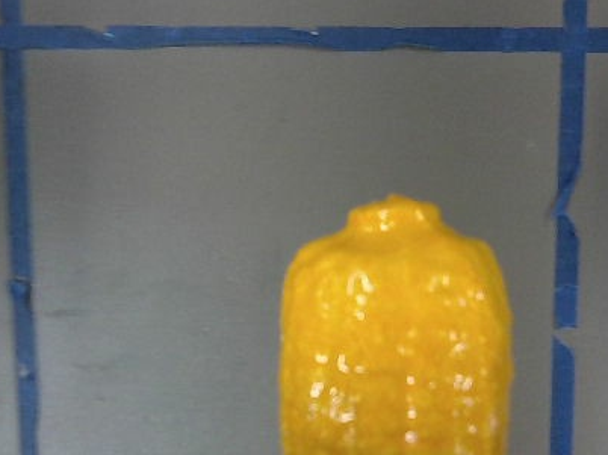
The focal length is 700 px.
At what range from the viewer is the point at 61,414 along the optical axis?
314 millimetres

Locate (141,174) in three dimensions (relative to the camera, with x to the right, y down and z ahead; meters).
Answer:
(-0.069, -0.022, 0.303)

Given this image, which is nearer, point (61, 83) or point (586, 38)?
point (586, 38)

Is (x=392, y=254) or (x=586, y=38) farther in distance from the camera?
(x=586, y=38)

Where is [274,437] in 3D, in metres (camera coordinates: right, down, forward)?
(-0.013, 0.092, 0.304)

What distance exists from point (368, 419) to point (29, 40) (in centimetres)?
25.2

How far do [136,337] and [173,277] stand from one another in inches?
1.25

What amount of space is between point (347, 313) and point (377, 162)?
179 mm

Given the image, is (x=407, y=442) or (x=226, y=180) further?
(x=226, y=180)

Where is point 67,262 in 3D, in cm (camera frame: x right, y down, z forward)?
(-10.2, 1.5, 30.9)

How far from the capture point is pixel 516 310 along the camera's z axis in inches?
11.38

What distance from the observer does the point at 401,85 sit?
0.288 metres

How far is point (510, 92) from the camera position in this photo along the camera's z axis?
28.3 centimetres

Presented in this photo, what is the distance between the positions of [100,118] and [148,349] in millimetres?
101

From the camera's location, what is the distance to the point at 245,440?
0.306 m

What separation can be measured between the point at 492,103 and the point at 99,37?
6.52 inches

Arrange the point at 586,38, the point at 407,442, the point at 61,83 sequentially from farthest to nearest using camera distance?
the point at 61,83
the point at 586,38
the point at 407,442

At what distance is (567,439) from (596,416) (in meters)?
0.016

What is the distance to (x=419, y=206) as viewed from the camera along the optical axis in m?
0.132

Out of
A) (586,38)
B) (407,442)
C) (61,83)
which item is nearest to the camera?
(407,442)

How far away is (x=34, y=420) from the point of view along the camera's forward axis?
1.036ft

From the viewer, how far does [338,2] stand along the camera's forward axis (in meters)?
0.288

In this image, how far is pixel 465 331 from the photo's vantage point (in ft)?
0.379
